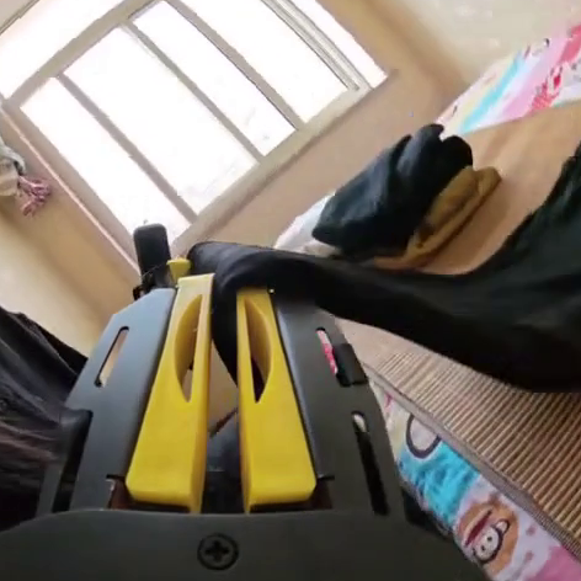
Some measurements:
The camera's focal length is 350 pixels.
1. Would you say the surface at (x=378, y=248) sits under 1 m away from the camera? Return a boolean.
true
2. I want the one farther from the camera, the surface at (x=145, y=67) or the surface at (x=351, y=395).
the surface at (x=145, y=67)
3. How do the surface at (x=145, y=209) and the surface at (x=191, y=412) compare, which is closer to the camera?
the surface at (x=191, y=412)
4. Next, the distance between the surface at (x=145, y=67) and the surface at (x=378, y=248).
1.50 m
5. Estimate how far the surface at (x=191, y=412) lies from the surface at (x=171, y=43) in the physical scene.
1.87 m
